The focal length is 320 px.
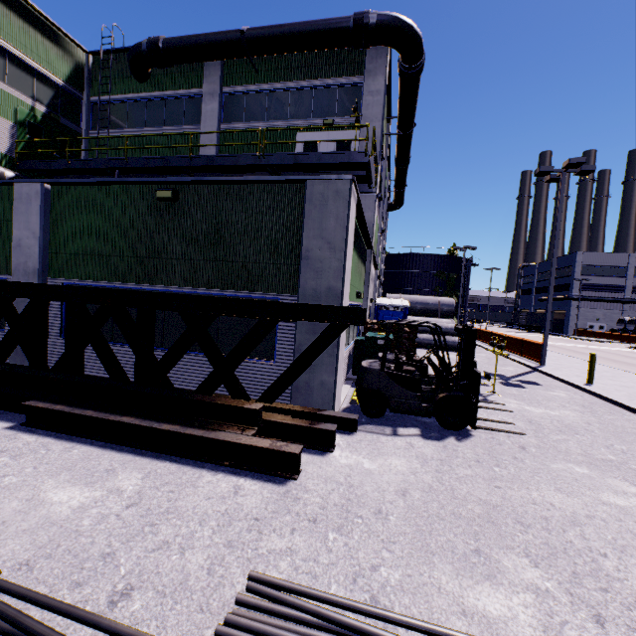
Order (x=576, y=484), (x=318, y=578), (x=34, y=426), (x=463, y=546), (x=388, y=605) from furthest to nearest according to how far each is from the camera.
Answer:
(x=34, y=426) → (x=576, y=484) → (x=463, y=546) → (x=318, y=578) → (x=388, y=605)

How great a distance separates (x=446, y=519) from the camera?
3.88 m

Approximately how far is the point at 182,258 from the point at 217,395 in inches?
131

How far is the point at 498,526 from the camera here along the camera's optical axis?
3820mm

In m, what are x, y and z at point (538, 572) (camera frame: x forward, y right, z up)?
(3.16, 2.19, -2.53)

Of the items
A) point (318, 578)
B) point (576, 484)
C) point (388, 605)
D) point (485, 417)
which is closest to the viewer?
point (388, 605)

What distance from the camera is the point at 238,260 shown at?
7.31 meters

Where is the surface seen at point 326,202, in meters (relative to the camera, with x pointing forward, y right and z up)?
(6.62, 0.18, 2.41)

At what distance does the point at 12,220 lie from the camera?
872 centimetres

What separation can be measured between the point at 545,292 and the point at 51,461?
82701mm

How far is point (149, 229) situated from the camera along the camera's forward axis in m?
7.79

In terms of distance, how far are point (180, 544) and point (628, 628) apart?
13.2 ft

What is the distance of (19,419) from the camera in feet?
18.9

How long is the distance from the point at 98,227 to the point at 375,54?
13.7 m

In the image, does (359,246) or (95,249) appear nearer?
(95,249)

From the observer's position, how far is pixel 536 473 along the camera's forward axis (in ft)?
17.0

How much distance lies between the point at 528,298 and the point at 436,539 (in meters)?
87.9

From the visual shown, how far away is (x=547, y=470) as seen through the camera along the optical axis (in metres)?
5.32

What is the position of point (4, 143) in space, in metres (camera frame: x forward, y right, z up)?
(14.09, -13.89, 7.73)

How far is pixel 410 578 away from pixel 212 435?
3.13 m

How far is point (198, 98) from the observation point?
53.4ft

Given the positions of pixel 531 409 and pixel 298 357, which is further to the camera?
pixel 531 409

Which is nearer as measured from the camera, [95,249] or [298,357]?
[298,357]
